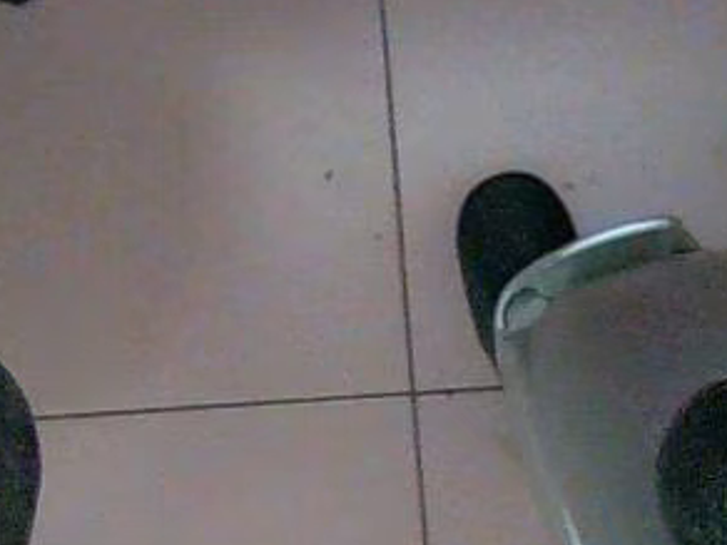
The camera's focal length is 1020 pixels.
### Point (309, 53) is how far from the camera (centimetres)? Return JSON.
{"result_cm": 61.8}

### How far away does point (240, 381) sit from the point where this was shot (centimetres)? Return JSON.
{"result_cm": 64.4}

### Guess how far point (638, 23) is from the lens. (in centimetres) Return JSON.
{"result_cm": 59.5}

### What's the camera's distance to point (349, 138) (centimetres)? Return JSON.
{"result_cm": 62.1}

### how far apart point (128, 13) and point (638, 23)
(in centimetres) Return JSON.
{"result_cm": 30.4}

